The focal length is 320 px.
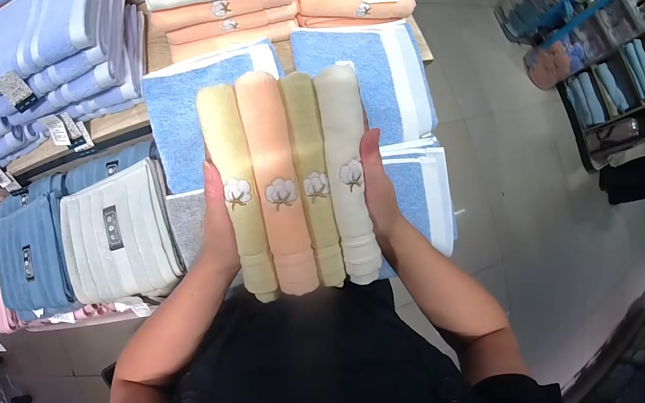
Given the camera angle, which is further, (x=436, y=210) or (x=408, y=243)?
(x=436, y=210)

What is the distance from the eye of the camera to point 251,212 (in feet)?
0.801

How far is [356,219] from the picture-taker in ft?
0.836

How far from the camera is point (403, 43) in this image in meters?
0.417

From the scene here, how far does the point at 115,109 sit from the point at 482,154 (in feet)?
5.830

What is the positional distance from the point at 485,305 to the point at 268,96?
30.2 centimetres

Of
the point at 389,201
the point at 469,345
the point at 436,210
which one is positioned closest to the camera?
the point at 389,201

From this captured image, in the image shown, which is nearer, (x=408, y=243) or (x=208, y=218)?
(x=208, y=218)

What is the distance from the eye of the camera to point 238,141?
0.234m

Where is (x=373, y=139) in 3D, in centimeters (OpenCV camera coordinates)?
(4.1, -4.9, 25.1)

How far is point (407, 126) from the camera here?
42.2cm

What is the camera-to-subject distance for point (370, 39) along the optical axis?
40.5 centimetres

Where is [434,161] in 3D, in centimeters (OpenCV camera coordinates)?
(15.9, -5.5, 42.9)

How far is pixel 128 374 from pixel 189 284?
13.4 cm

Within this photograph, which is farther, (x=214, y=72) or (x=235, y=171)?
(x=214, y=72)

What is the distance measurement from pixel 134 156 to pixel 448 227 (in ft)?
1.578

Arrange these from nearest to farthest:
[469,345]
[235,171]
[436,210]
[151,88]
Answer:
[235,171] → [469,345] → [151,88] → [436,210]

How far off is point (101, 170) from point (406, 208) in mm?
463

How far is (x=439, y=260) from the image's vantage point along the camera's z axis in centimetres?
30.2

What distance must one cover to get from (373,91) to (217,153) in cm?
25.0

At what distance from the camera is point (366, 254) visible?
26.4 centimetres

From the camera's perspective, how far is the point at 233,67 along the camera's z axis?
1.207ft

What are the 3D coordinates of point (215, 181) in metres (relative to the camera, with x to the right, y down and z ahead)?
(-0.084, -0.015, 0.239)
